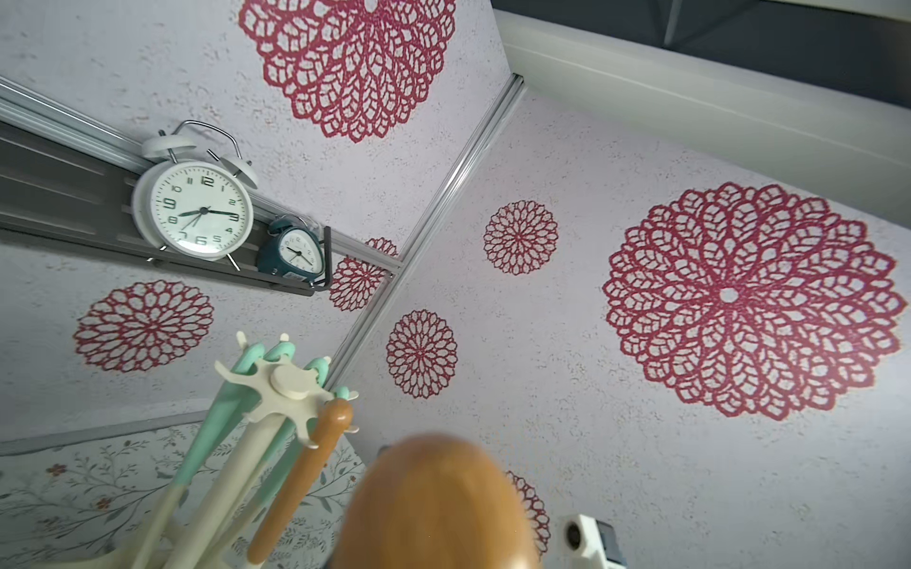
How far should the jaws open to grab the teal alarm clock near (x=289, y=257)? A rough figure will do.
About 3 in.
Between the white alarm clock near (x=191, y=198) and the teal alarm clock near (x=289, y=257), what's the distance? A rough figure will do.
They're about 6 in apart.
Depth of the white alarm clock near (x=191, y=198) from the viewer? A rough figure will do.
I'd estimate 14 in.
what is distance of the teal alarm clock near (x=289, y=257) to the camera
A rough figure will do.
Around 19 in.
